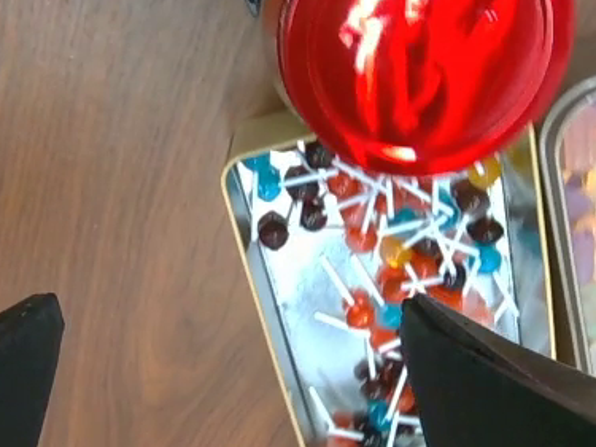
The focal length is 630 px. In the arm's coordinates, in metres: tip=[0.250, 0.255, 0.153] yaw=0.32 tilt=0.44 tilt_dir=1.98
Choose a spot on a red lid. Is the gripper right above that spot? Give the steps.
Red lid: at (428, 31)
Going straight down, the gripper lands at: (242, 153)
Gap right in the picture ≈ 0.043 m
Gap up in the picture ≈ 0.062 m
Picture right, in the arm's axes = (cos(yaw), sin(yaw)) = (cos(0.32), sin(0.32)) = (0.949, 0.315)
Picture up, in the arm's axes = (-sin(yaw), cos(yaw)) = (-0.315, 0.949)
Move = gap right × picture right + gap up × picture up = 0.043 × (0.949, 0.315) + 0.062 × (-0.315, 0.949) = (0.021, 0.072) m
Goal = tip + move = (0.250, 0.255) + (0.021, 0.072) = (0.271, 0.327) m
Length of the move = √(0.021² + 0.072²) = 0.075 m
Lined up (within 0.02 m)? 0.075 ≥ 0.02, so no
